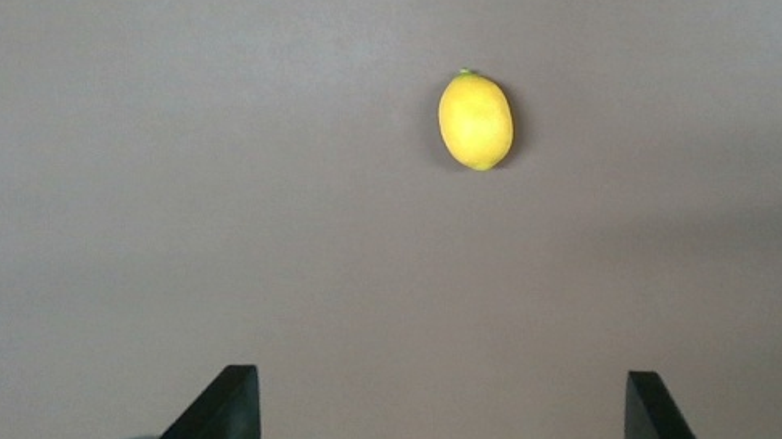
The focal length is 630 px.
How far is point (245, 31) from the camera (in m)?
0.599
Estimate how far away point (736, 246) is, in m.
0.596
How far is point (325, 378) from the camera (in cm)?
64.1
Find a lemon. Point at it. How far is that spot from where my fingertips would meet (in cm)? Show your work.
Where the fingertips would meet: at (443, 401), depth ≈ 16.4 cm
Lemon: at (475, 123), depth ≈ 54.6 cm
Forward = object depth − fingertip depth = 54.6 − 16.4 = 38.2 cm
Right of the fingertips ≈ 0.4 cm
Down from the fingertips ≈ -10.0 cm
Total distance = √(forward² + right² + down²) = √(38.2² + 0.4² + (-10.0)²) = 39.5 cm
